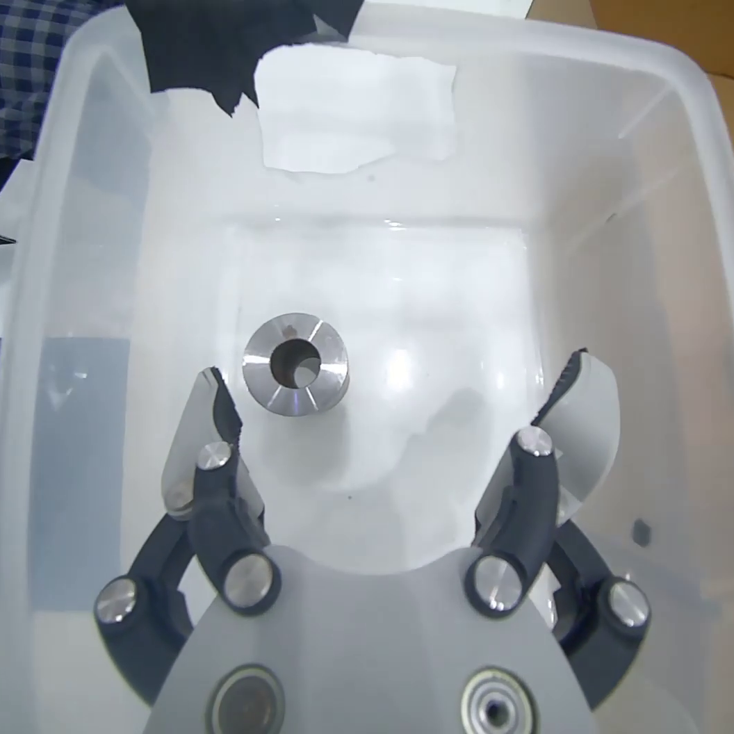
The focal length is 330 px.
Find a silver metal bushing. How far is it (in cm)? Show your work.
Pixel: (296, 370)
Opposite edges: (243, 369), (347, 359)
Size in the image = sqrt((347 - 243)^2 + (369 - 359)^2) = 104 px
Real size ≈ 3.7 cm
Depth = focal length * real size / size in the image = 330 * 3.7 / 104 = 11.7 cm
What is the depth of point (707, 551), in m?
0.09
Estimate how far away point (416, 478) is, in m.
0.17
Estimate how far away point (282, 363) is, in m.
0.12
